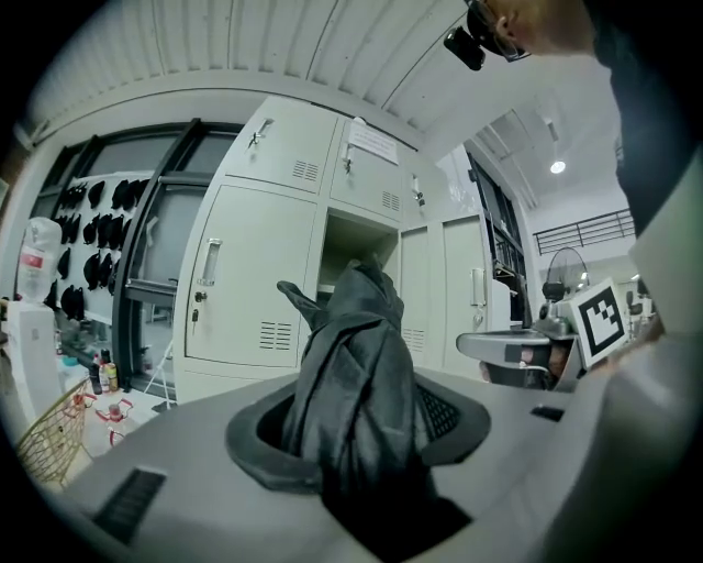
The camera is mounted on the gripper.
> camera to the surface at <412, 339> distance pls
44.5 centimetres.
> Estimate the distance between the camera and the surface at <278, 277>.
I'd say 35.3 centimetres.
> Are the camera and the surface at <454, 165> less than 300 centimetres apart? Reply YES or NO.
YES
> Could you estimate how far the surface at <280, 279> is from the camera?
I'd say 35.4 centimetres.
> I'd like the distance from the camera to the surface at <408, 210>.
Around 55.1 centimetres.
